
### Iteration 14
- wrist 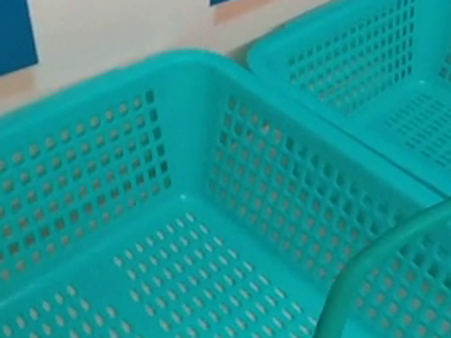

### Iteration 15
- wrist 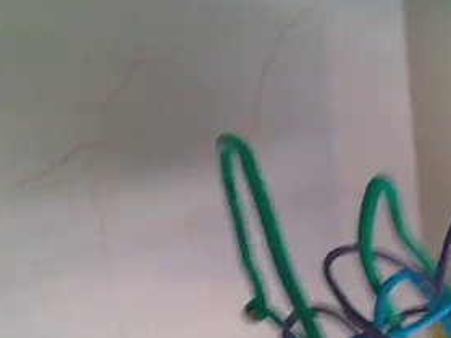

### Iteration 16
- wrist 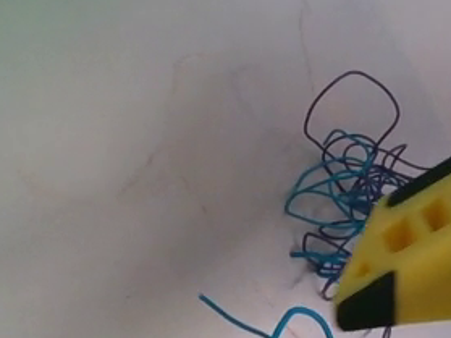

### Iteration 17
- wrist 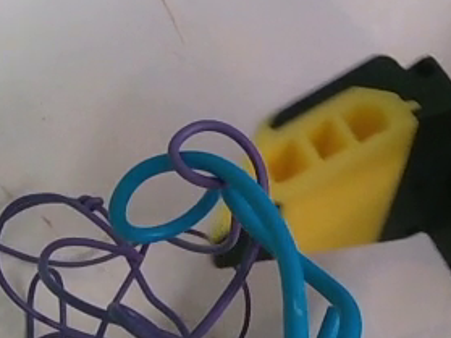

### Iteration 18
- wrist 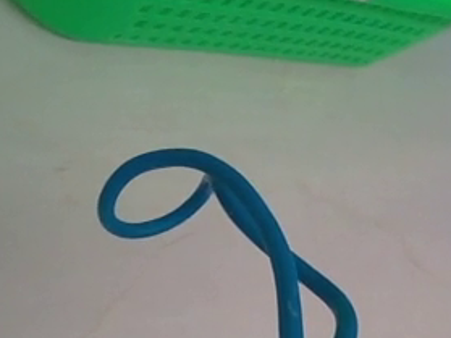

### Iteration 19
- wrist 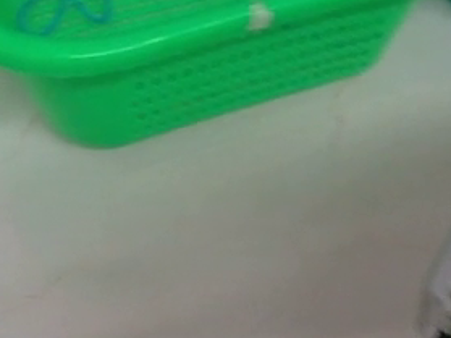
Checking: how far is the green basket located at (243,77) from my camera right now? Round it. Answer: 0.31 metres
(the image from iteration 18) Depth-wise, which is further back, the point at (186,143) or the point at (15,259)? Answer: the point at (186,143)
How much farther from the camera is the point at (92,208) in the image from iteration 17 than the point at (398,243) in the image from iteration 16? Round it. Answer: 0.04 metres
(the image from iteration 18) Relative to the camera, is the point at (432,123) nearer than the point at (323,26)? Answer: no
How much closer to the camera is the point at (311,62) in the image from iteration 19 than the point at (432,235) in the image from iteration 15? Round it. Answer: 0.38 metres
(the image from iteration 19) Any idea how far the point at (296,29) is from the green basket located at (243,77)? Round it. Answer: 0.03 metres
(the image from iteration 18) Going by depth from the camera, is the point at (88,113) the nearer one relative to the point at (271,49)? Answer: yes
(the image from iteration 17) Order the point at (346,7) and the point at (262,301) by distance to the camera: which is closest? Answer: the point at (262,301)
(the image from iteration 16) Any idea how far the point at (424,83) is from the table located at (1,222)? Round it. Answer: 0.36 metres
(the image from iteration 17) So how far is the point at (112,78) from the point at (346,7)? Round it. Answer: 0.20 metres
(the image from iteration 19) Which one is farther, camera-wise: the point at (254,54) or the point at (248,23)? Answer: the point at (254,54)
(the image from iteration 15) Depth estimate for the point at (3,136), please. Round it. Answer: 0.24 metres
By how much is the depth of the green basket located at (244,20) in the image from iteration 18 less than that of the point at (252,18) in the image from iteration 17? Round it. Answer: 0.11 metres
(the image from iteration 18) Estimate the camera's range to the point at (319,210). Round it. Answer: 0.28 metres
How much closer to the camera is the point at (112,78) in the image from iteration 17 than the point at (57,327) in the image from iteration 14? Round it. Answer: 0.12 metres
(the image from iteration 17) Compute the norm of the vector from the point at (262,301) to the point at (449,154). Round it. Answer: 0.10 metres
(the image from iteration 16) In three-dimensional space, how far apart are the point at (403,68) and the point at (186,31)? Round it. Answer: 0.21 metres
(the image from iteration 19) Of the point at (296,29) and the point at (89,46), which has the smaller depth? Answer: the point at (89,46)
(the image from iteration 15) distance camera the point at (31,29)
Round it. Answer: 0.25 metres
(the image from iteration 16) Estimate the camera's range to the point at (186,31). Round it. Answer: 0.34 metres
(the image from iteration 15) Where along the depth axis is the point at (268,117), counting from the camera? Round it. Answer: 0.39 metres
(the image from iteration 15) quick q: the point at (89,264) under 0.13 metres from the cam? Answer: no
